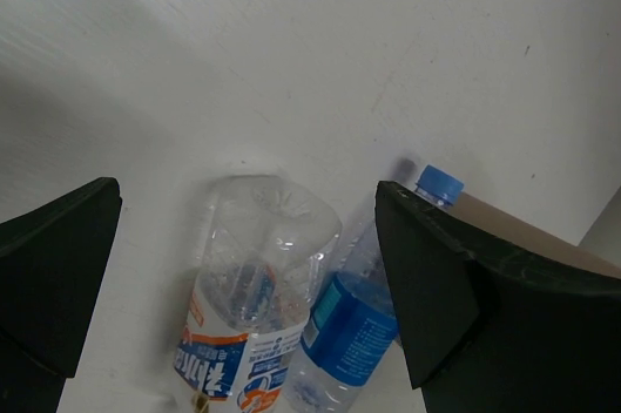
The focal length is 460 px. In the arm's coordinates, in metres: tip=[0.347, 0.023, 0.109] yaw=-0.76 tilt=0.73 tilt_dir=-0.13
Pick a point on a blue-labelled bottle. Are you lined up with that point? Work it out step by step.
Blue-labelled bottle: pixel (352, 327)
Spot straight below the gripper: (131, 95)
Error right in the picture: about 0.129 m
Error up in the picture: about -0.206 m
Picture right, in the arm's axes = (cos(yaw), sin(yaw)) = (cos(-0.76), sin(-0.76)) = (0.725, -0.689)
Picture up, in the arm's axes = (-sin(yaw), cos(yaw)) = (0.689, 0.725)
Move = error right * picture right + error up * picture up = 0.129 * (0.725, -0.689) + (-0.206) * (0.689, 0.725) = (-0.048, -0.238) m
Target = tip + move = (0.347, 0.023) + (-0.048, -0.238) = (0.299, -0.215) m
Length of the move = sqrt((-0.048)^2 + (-0.238)^2) = 0.243 m
Lined up (within 0.02 m)? 0.243 >= 0.02, so no
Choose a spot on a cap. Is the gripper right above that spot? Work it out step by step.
Cap: pixel (436, 181)
Spot straight below the gripper: (131, 95)
Error right in the picture: about 0.214 m
Error up in the picture: about -0.109 m
Picture right, in the arm's axes = (cos(yaw), sin(yaw)) = (cos(-0.76), sin(-0.76)) = (0.725, -0.689)
Picture up, in the arm's axes = (-sin(yaw), cos(yaw)) = (0.689, 0.725)
Move = error right * picture right + error up * picture up = 0.214 * (0.725, -0.689) + (-0.109) * (0.689, 0.725) = (0.080, -0.226) m
Target = tip + move = (0.347, 0.023) + (0.080, -0.226) = (0.427, -0.203) m
Length of the move = sqrt(0.080^2 + (-0.226)^2) = 0.240 m
Lined up (within 0.02 m)? 0.240 >= 0.02, so no
